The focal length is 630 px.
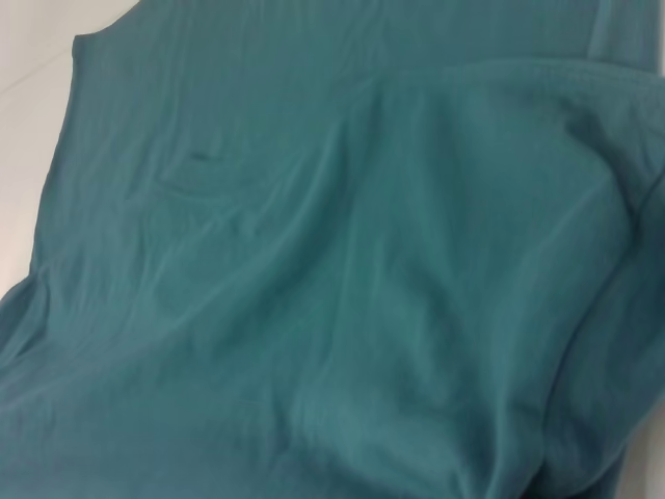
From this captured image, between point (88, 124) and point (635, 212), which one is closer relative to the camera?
point (635, 212)

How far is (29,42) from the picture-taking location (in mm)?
745

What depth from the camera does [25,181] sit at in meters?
0.619

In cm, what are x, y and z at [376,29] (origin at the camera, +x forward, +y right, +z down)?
(34.8, 2.1, -12.1)

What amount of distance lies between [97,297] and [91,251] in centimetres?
4.5

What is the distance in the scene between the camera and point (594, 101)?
0.837 ft

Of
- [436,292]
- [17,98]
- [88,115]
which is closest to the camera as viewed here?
[436,292]

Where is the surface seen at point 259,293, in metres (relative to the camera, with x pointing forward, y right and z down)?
(0.338, -0.043, 0.023)

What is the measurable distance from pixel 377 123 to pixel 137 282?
0.207m

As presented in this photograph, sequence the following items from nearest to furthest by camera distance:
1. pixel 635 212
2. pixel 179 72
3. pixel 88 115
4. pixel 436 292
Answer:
pixel 635 212 → pixel 436 292 → pixel 179 72 → pixel 88 115

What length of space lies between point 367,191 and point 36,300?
32.6 centimetres

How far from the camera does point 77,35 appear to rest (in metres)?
0.645

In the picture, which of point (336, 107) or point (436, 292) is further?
point (336, 107)

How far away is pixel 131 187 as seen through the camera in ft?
1.553

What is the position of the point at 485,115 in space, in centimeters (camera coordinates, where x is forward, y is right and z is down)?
(27.9, 6.5, -5.9)

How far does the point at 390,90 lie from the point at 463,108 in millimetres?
49

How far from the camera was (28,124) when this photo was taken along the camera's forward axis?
663mm

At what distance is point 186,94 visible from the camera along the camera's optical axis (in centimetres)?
46.3

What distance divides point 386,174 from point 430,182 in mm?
29

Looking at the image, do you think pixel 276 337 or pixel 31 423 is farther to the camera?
pixel 31 423

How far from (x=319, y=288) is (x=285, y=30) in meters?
0.185

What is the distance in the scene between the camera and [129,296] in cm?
42.7

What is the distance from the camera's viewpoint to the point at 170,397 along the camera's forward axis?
361 millimetres
